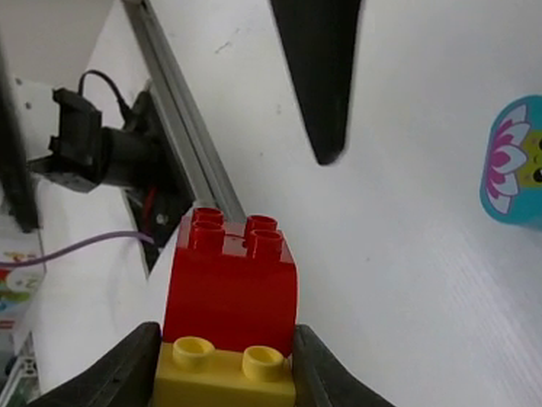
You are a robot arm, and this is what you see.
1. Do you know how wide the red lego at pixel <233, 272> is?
0.031m.
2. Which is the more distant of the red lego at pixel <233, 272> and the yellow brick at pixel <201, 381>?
The red lego.
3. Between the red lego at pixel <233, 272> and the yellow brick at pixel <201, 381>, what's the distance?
0.032m.
